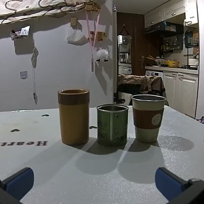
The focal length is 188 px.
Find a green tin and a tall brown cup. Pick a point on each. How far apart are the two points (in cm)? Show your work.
Green tin: pixel (112, 125), depth: about 40.6 cm
Tall brown cup: pixel (74, 120), depth: about 41.5 cm
Difference in the image plane: about 8.5 cm
Depth difference = 41.5 - 40.6 = 0.9 cm
Distance = sqrt(difference in the image plane^2 + depth difference^2) = sqrt(8.5^2 + 0.9^2) = 8.5 cm
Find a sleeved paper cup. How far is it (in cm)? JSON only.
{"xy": [148, 118], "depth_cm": 41.0}
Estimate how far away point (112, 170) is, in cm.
32.4
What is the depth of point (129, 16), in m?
3.158
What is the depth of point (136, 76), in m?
1.458
